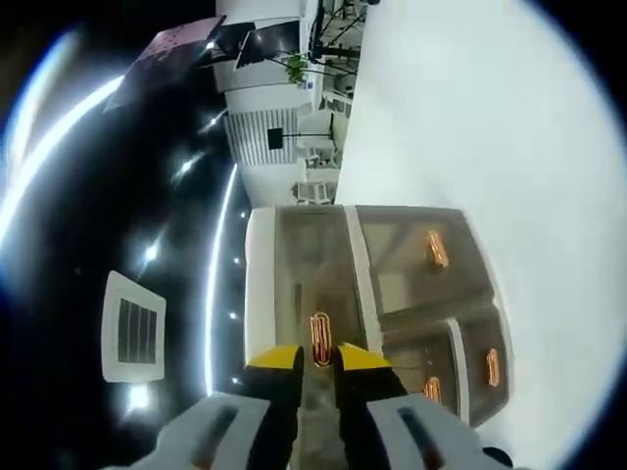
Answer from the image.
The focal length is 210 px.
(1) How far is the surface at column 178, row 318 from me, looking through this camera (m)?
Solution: 2.42
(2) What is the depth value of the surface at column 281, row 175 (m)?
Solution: 5.31
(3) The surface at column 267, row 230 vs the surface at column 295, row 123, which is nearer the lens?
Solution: surface at column 267, row 230
